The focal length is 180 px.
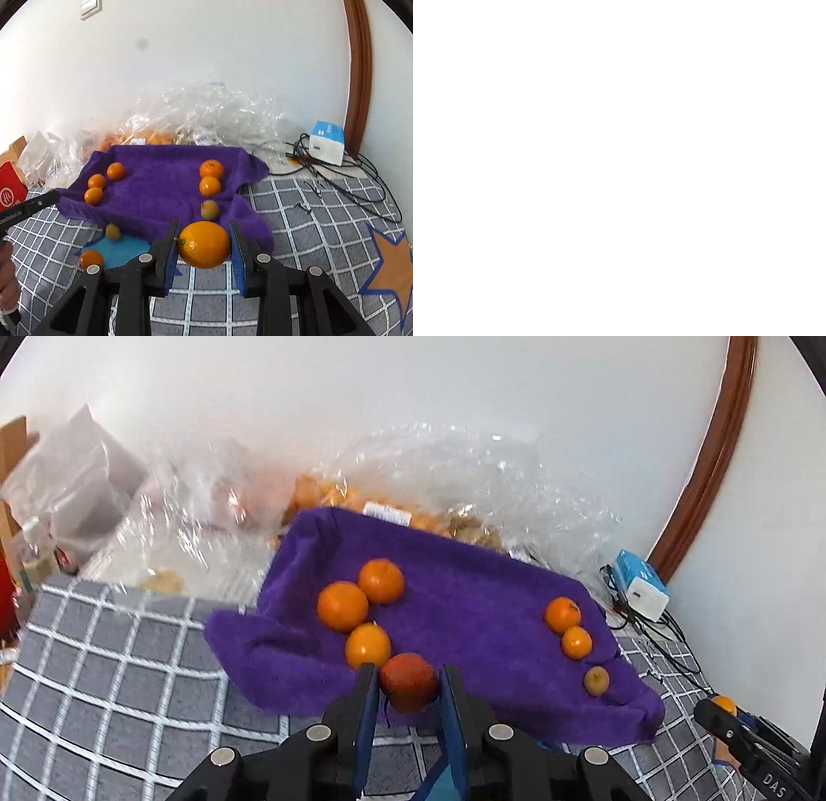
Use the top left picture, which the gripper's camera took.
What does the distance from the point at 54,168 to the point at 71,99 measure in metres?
0.295

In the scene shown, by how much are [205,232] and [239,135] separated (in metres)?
0.347

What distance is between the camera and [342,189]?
0.855 feet

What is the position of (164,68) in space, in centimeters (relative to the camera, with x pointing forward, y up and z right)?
(42.3, 27.8, -11.6)

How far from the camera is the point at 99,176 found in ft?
1.027

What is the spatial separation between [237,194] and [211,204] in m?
0.041

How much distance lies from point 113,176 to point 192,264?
0.300m

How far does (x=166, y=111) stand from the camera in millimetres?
447

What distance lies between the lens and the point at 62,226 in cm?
23.7

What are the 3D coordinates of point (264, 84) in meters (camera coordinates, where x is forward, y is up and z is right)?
(0.423, 0.229, 0.157)

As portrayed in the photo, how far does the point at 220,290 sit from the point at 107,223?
18.7cm

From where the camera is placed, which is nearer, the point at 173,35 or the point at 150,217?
the point at 150,217

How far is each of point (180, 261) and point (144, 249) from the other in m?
0.055

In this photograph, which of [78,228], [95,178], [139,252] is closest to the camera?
[139,252]

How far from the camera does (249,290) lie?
59 millimetres

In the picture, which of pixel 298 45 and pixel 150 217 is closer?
pixel 150 217

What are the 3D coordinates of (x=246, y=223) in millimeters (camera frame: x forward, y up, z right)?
(186, -61, 44)

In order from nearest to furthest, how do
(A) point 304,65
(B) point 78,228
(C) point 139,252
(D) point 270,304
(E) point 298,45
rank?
(D) point 270,304
(C) point 139,252
(B) point 78,228
(E) point 298,45
(A) point 304,65

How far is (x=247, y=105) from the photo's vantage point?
38.4 cm

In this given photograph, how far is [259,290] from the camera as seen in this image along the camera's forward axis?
0.059 metres

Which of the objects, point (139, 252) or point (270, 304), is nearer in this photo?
point (270, 304)

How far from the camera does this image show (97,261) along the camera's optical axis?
17.1 centimetres

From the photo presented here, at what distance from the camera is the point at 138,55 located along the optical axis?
0.401 m
